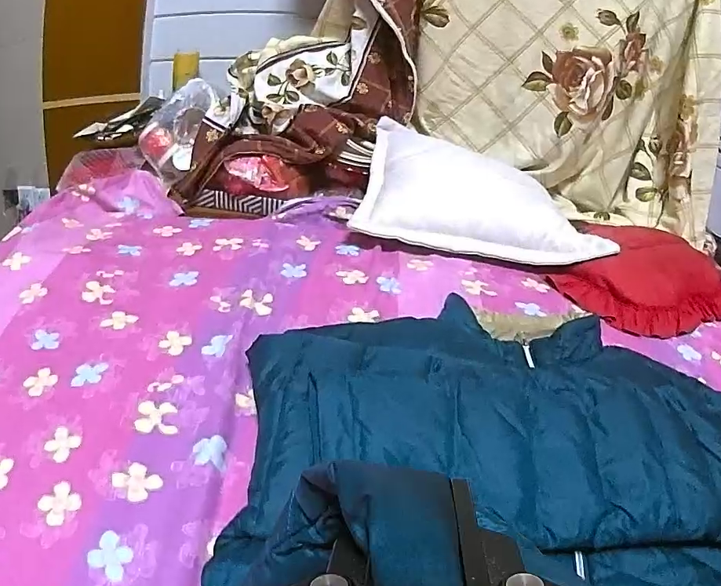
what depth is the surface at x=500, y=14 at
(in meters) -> Somewhere near 0.882 m.
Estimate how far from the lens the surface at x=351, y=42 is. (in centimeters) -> Close to 92.0 cm.
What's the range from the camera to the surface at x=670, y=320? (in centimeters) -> Estimated at 64.6 cm.
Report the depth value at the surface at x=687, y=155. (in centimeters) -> It's roughly 85.0 cm from the lens.
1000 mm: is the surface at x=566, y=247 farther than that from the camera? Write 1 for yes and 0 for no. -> 0
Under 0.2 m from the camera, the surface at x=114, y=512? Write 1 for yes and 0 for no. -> 0
